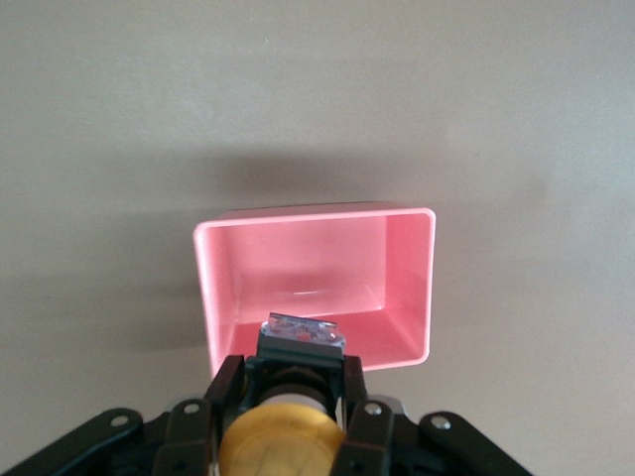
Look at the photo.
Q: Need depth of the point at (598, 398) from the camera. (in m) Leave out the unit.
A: 0.397
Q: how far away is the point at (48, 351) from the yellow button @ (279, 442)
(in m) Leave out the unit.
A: 0.270
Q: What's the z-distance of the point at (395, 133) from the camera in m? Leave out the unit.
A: 0.293
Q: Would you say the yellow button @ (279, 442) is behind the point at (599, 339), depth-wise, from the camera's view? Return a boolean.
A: False
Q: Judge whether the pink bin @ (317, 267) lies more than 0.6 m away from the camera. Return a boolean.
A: False
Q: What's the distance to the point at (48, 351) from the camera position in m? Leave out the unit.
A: 0.290
